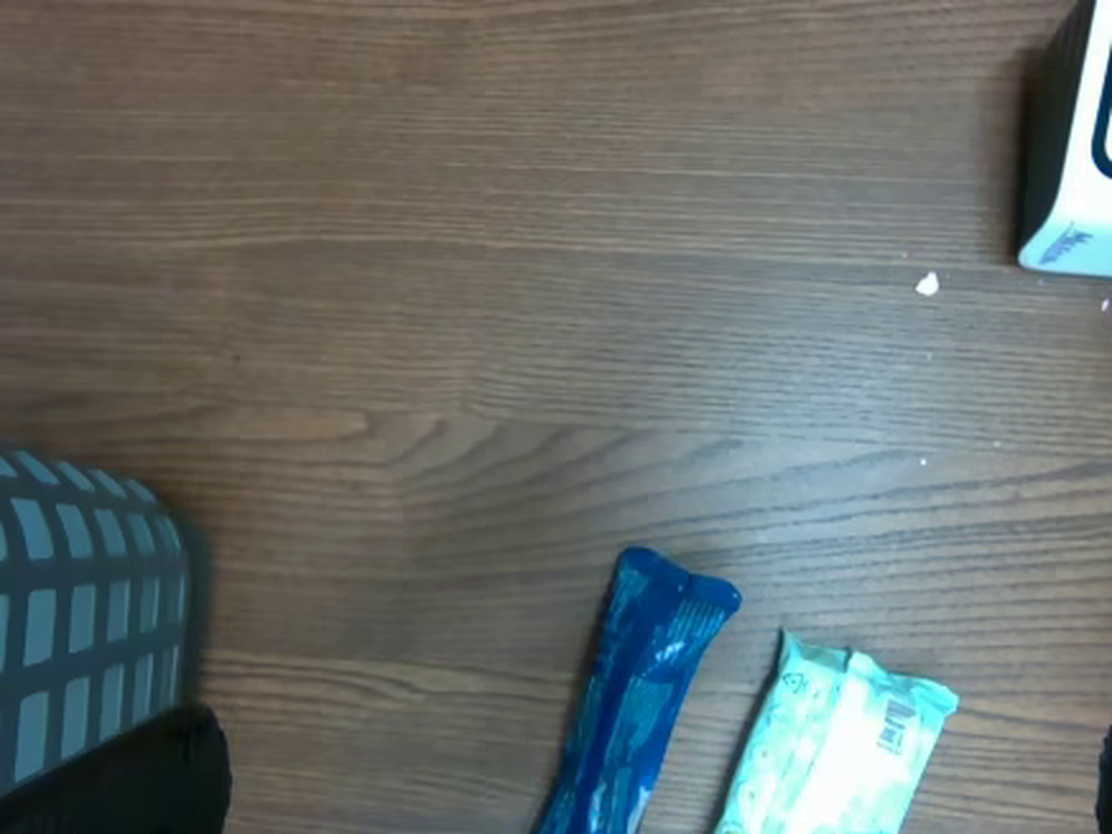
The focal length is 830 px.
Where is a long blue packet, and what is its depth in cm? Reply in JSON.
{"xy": [674, 608], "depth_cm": 37.7}
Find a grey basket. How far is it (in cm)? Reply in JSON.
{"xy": [16, 562], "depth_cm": 25.3}
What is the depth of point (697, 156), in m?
0.423
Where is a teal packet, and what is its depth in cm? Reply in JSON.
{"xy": [848, 725], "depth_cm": 37.3}
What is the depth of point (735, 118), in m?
0.424
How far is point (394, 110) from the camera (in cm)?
42.7
